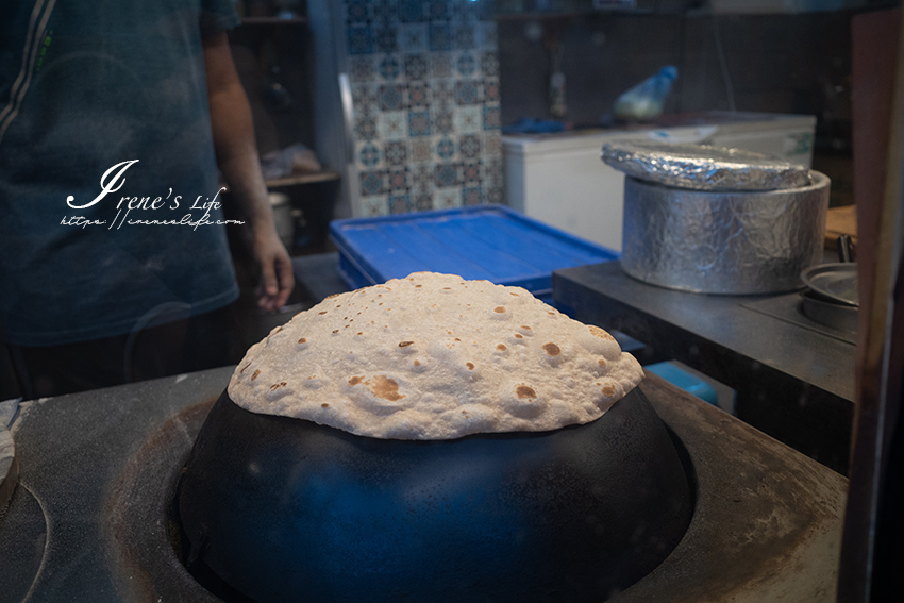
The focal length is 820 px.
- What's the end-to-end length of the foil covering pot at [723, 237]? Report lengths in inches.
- approx. 12.1 in
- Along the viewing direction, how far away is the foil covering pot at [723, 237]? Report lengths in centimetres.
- approx. 124.7 cm
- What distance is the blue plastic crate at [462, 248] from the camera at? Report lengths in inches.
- approx. 57.9 in
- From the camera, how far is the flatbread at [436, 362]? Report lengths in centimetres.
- approx. 81.0 cm
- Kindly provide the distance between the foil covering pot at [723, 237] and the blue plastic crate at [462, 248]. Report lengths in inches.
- approx. 17.8 in
